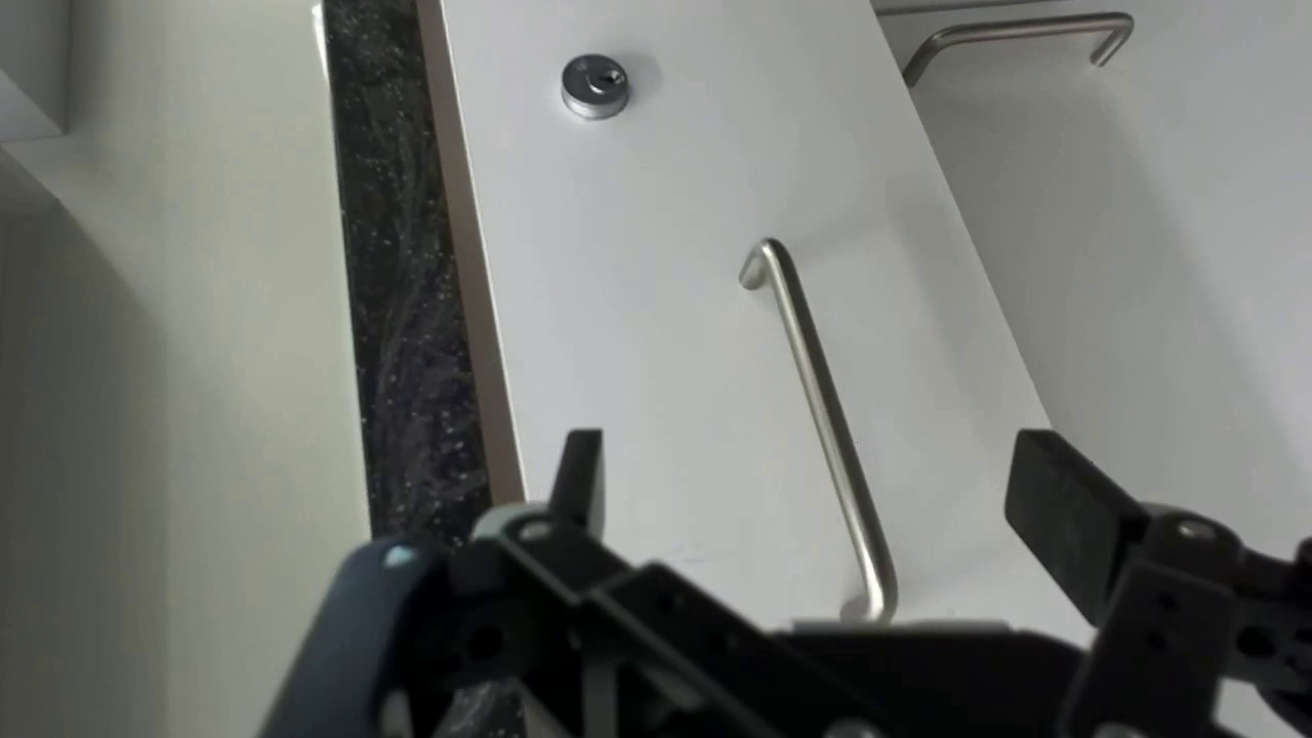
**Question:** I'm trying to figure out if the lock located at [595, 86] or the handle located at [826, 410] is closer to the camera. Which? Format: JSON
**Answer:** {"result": "handle"}

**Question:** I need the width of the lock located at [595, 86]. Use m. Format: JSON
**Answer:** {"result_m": 0.022}

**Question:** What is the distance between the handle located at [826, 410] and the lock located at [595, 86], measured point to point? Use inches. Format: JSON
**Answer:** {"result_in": 5.3}

